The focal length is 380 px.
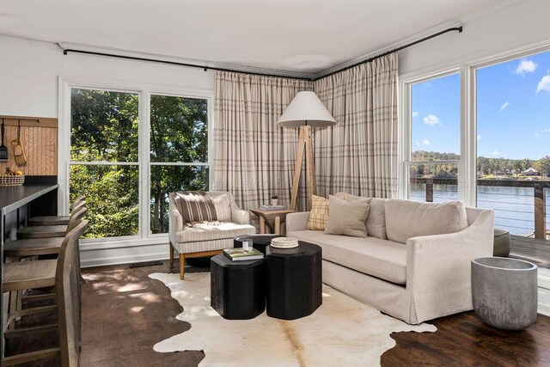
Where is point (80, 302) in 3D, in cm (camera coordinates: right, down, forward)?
(-150, 91, 294)

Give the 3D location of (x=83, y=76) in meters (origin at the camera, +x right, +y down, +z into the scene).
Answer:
(-2.25, -1.25, 4.50)

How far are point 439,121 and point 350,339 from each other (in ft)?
8.68

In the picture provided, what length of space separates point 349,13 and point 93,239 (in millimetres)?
3819

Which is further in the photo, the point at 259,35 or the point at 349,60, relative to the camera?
the point at 349,60

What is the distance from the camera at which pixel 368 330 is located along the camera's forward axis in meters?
2.64

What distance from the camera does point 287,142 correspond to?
5645 mm

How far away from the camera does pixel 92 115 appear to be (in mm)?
4664

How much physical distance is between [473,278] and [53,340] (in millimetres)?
2951

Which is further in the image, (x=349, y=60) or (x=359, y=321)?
(x=349, y=60)

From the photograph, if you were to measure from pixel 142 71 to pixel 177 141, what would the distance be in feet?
3.15

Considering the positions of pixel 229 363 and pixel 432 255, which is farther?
pixel 432 255

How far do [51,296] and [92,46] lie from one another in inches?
118

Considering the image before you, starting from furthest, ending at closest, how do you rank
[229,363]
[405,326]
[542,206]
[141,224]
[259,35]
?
1. [141,224]
2. [259,35]
3. [542,206]
4. [405,326]
5. [229,363]

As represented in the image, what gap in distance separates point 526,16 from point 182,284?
3.86 meters

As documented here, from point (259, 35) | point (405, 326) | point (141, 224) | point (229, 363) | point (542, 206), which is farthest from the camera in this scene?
point (141, 224)

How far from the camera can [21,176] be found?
4000mm

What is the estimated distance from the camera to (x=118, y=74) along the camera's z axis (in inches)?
184

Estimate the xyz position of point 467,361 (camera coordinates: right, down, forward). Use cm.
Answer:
(112, 104, 223)

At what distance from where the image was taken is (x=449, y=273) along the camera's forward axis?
290cm

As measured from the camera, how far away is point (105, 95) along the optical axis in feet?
15.5

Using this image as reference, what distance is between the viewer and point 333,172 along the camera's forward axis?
17.5 feet

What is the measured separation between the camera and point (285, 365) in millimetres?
2164
